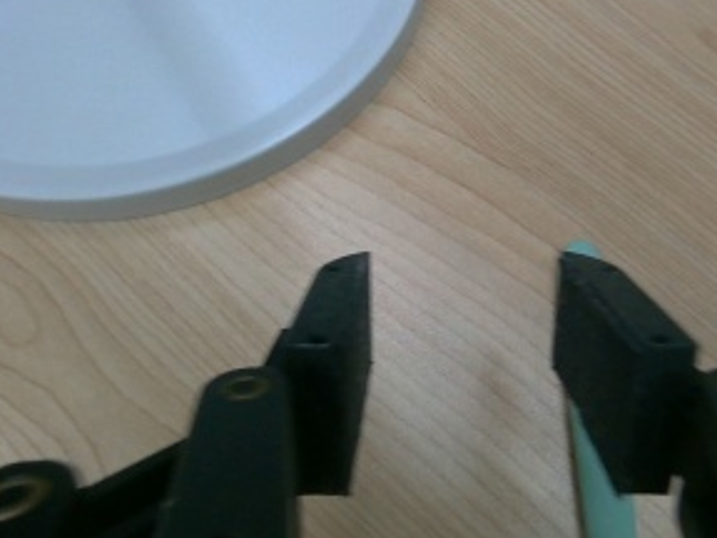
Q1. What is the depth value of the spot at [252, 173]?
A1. 168 mm

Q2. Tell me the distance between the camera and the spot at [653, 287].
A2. 148 mm

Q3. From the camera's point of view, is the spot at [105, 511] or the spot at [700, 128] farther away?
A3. the spot at [700, 128]

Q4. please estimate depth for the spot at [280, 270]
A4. 160 mm

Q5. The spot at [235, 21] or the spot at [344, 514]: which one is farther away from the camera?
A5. the spot at [235, 21]

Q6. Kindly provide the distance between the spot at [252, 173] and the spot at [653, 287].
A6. 123 mm

